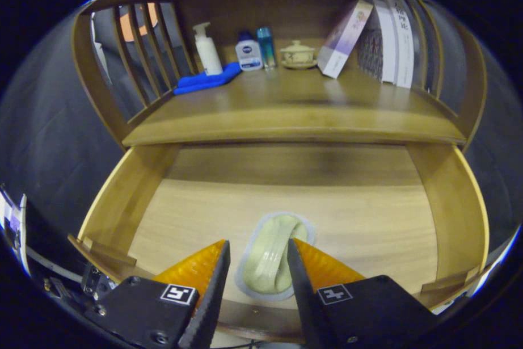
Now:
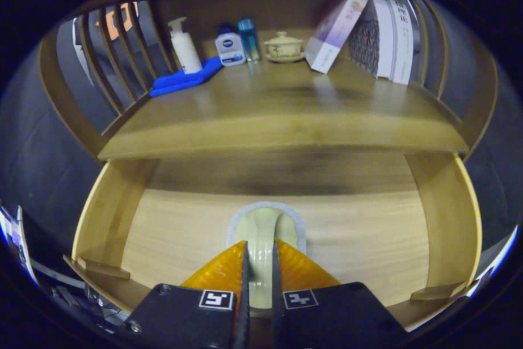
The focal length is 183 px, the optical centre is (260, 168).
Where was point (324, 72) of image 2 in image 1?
[334, 77]
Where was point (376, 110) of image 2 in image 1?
[382, 107]
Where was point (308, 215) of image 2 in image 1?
[319, 203]
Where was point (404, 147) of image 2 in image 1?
[408, 134]
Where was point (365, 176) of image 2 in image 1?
[372, 171]
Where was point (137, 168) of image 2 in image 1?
[157, 157]
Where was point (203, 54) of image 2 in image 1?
[224, 58]
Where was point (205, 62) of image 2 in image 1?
[226, 66]
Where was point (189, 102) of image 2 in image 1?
[210, 100]
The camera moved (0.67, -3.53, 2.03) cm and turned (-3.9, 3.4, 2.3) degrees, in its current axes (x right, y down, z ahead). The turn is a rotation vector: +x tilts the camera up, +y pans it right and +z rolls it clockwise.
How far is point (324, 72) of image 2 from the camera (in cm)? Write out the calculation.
Match in image 1: (334, 77)
Lens distortion: too large to triangulate
Depth by eye: about 25.9 cm
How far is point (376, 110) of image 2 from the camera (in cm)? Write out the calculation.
Match in image 1: (382, 107)
Lens distortion: too large to triangulate
Depth by eye: about 17.4 cm
